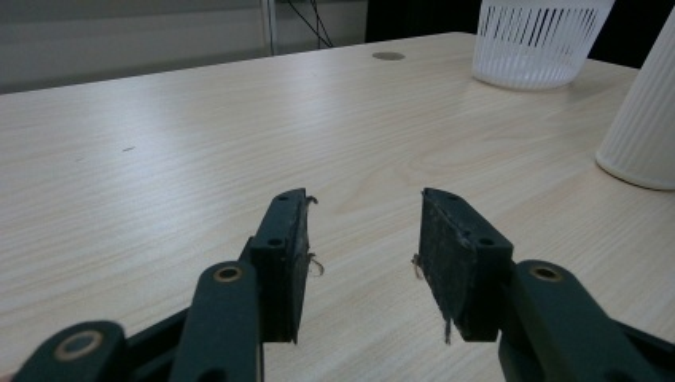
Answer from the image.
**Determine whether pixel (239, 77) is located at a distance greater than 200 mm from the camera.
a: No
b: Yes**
b

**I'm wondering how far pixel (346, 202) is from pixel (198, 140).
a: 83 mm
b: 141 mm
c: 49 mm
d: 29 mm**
b

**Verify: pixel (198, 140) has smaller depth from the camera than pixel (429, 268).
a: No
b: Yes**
a

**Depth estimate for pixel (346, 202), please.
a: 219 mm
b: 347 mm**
a

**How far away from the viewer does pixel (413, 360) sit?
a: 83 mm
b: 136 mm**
b

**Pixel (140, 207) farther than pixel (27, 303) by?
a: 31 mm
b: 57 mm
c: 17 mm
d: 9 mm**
b

